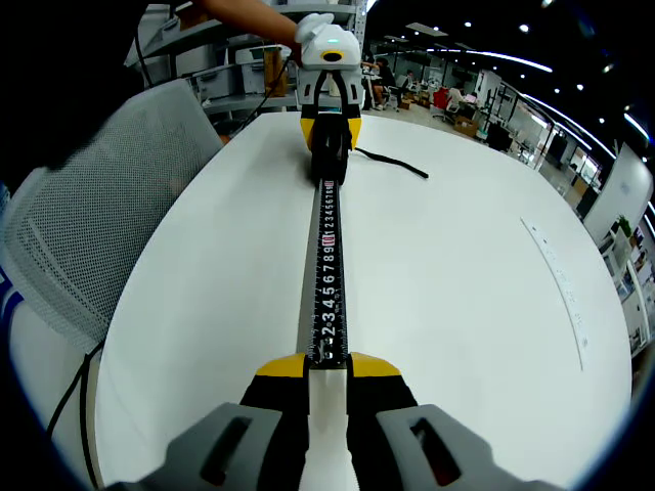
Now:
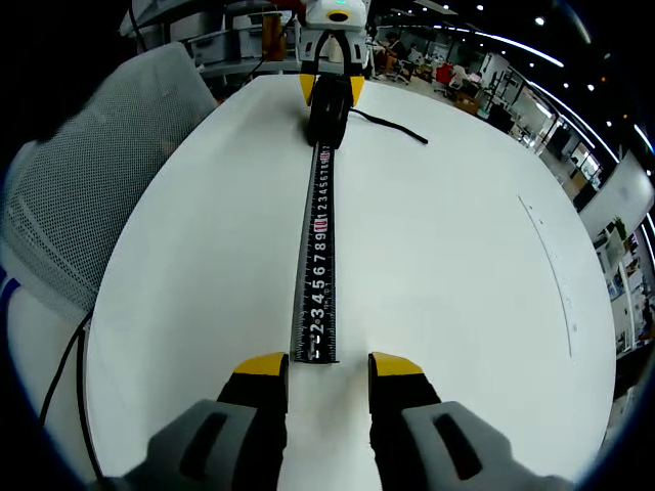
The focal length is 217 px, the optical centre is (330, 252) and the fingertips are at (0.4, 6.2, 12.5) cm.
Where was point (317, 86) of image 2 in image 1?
[317, 126]
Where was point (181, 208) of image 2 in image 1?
[192, 250]
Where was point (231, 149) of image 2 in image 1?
[238, 190]
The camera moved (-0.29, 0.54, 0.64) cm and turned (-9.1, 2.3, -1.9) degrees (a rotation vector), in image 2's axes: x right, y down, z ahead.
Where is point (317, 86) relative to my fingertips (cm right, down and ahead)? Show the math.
In image 1: (317, 126)
Lens distortion: too large to triangulate
Estimated depth: about 19.6 cm
Right of the camera: about -1.5 cm
Down from the camera: about -19.2 cm
Offset = (right, down, depth) - fingertips = (-1.5, -19.2, 19.6) - (0.4, 6.2, 12.5) = (-1.9, -25.4, 7.1) cm
Between the fingers? no
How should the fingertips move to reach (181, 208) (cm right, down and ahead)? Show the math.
In image 1: (192, 250)
Lens distortion: too large to triangulate
Estimated depth: about 17.1 cm
Right of the camera: about -14.4 cm
Down from the camera: about -4.3 cm
Offset = (right, down, depth) - fingertips = (-14.4, -4.3, 17.1) - (0.4, 6.2, 12.5) = (-14.8, -10.5, 4.6) cm
Between the fingers? no
